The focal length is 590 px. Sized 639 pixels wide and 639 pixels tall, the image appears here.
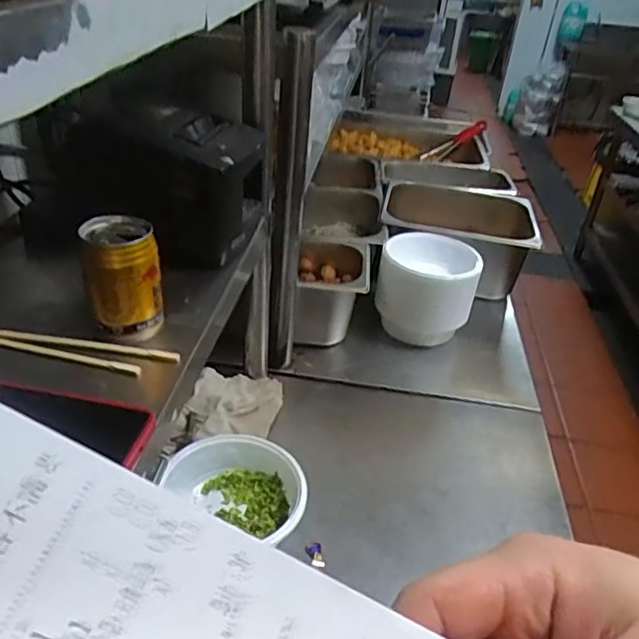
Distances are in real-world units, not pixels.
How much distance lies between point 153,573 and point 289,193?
0.743 meters

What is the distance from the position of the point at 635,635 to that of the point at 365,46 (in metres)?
2.207

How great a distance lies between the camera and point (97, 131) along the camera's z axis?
59.3 cm

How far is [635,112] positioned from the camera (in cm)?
249.8

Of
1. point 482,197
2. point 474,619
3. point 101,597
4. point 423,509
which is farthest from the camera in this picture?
point 482,197

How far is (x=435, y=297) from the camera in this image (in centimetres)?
98.1

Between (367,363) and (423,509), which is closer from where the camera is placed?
(423,509)

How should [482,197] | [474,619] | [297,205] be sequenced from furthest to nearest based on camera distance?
[482,197]
[297,205]
[474,619]

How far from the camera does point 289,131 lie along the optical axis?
2.637 ft

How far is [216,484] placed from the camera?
746mm

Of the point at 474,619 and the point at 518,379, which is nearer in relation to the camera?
the point at 474,619

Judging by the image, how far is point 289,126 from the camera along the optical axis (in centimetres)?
80.1

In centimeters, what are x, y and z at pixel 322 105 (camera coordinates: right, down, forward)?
(0.5, -40.9, 113.8)

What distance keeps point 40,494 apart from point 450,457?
0.728m

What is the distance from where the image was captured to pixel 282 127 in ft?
2.598

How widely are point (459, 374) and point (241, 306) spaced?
40.4 cm

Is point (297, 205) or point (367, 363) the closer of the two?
point (297, 205)

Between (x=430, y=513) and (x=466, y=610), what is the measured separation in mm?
591

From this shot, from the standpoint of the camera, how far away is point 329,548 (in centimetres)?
67.8

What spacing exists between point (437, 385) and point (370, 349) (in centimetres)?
13.4

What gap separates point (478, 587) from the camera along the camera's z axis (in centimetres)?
17.6

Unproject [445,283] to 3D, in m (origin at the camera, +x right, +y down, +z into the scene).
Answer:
(0.204, -0.058, 0.959)

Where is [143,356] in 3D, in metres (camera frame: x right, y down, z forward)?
(-0.148, 0.031, 0.500)
